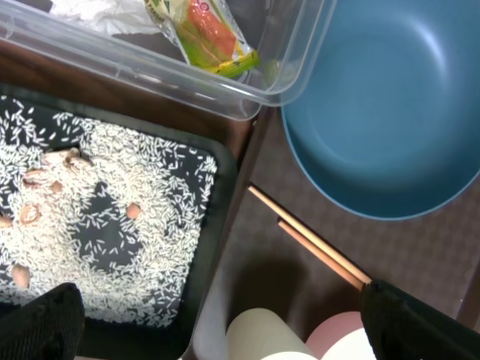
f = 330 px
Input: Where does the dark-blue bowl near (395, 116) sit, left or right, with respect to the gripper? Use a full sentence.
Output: Relative to my fingers, the dark-blue bowl near (395, 116) is on my right.
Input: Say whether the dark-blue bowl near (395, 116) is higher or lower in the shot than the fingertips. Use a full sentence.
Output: In the shot, the dark-blue bowl near (395, 116) appears higher than the fingertips.
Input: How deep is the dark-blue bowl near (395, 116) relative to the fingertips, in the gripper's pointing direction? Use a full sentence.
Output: The remaining forward travel before the fingers are even with the dark-blue bowl near (395, 116) is 23.7 cm.
